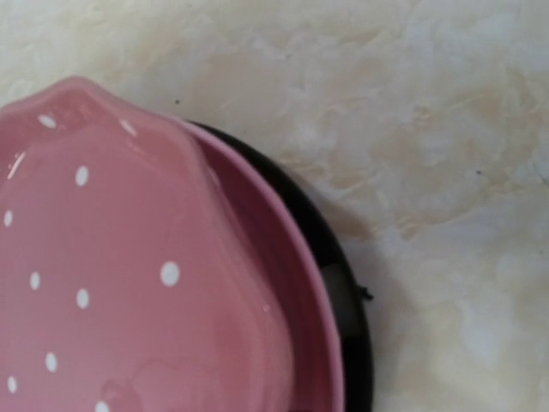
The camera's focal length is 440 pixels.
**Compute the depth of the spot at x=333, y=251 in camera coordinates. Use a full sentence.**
From the viewpoint of this photo, the spot at x=333, y=251 is 16 cm away.

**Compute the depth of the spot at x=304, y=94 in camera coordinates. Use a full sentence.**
From the viewpoint of this photo, the spot at x=304, y=94 is 20 cm away.

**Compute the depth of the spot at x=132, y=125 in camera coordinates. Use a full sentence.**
From the viewpoint of this photo, the spot at x=132, y=125 is 14 cm away.

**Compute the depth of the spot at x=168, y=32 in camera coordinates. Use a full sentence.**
From the viewpoint of this photo, the spot at x=168, y=32 is 23 cm away.

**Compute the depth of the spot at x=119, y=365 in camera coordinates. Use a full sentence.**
From the viewpoint of this photo, the spot at x=119, y=365 is 13 cm away.

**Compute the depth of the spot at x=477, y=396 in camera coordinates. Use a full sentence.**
From the viewpoint of this photo, the spot at x=477, y=396 is 16 cm away.

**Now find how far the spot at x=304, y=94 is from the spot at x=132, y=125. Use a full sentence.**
The 3D distance between the spot at x=132, y=125 and the spot at x=304, y=94 comes to 9 cm.

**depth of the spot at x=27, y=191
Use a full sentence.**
The camera is separated from the spot at x=27, y=191 by 16 cm.

